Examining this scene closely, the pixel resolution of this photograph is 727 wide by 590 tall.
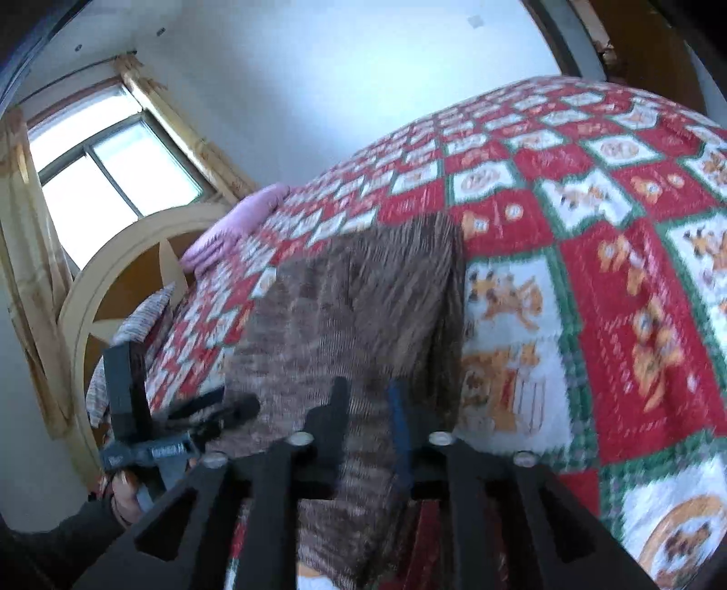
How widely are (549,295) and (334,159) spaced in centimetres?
213.9

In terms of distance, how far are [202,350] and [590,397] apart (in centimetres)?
55.0

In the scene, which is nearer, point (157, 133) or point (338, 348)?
point (338, 348)

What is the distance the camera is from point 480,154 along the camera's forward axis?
32.1cm

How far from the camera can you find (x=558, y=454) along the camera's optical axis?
8.4 cm

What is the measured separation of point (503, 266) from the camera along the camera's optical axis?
178mm

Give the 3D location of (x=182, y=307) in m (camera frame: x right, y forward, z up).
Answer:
(-0.777, 1.001, 0.022)

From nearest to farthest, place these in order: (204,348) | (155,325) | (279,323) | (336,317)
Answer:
(336,317), (279,323), (204,348), (155,325)

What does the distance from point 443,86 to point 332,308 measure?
79.13 inches

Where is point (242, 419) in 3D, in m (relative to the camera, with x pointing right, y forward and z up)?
(-0.098, 0.196, -0.085)

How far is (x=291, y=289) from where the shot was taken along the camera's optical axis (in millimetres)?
266

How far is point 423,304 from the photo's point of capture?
0.576 ft

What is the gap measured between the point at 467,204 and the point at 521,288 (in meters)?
0.137

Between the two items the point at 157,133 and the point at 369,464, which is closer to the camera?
the point at 369,464

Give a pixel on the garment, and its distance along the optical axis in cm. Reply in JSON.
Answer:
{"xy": [355, 307], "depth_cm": 20.5}

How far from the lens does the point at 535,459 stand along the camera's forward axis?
6.0 cm

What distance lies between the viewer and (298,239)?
22.00 inches

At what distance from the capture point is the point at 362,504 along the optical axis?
0.354 feet

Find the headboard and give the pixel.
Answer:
(113, 281)
